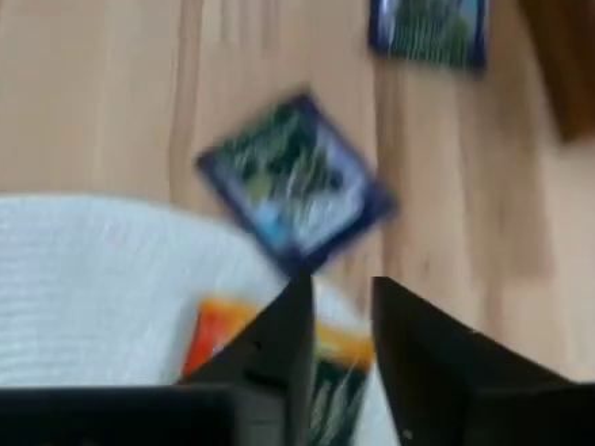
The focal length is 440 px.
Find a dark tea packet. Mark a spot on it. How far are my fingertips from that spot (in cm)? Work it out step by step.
Where the fingertips would meet: pixel (350, 293), depth ≈ 10.9 cm
Dark tea packet: pixel (427, 19), depth ≈ 23.6 cm
Ahead = object depth − fingertip depth = 23.6 − 10.9 = 12.7 cm
Right of the fingertips ≈ 5.4 cm
Down from the fingertips ≈ -12.6 cm
Straight-line distance = √(ahead² + right² + down²) = √(12.7² + 5.4² + (-12.6)²) = 18.7 cm
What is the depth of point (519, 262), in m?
0.214
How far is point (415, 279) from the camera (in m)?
0.205
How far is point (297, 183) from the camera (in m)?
0.205
